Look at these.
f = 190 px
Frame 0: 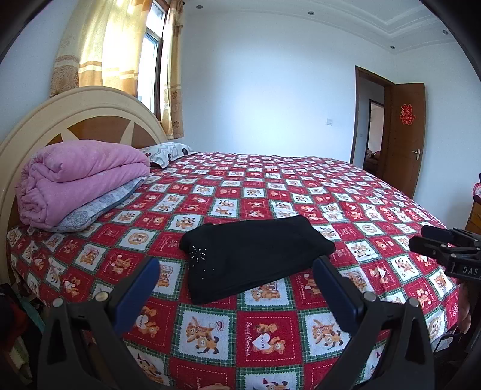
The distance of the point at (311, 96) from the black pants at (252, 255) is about 2.577 m.
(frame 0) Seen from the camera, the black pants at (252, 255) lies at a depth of 0.324 m.
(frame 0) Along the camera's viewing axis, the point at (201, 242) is 0.334 m out.
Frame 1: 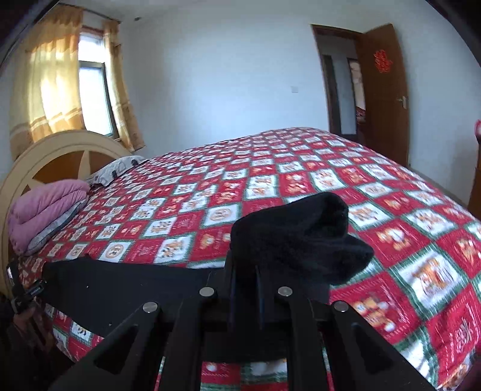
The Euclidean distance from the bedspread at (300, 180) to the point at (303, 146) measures 0.418 m.
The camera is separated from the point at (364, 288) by 0.166 m.
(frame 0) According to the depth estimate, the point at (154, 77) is 1.437 m from the camera.
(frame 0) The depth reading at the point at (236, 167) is 1.101 m.
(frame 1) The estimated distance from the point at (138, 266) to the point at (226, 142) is 1.299 m.
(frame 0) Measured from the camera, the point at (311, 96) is 2.066 m away.
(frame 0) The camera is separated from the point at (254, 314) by 0.254 m.
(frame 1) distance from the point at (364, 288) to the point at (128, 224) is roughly 0.573 m
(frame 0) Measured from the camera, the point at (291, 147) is 2.392 m away.
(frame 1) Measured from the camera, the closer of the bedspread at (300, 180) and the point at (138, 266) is the point at (138, 266).
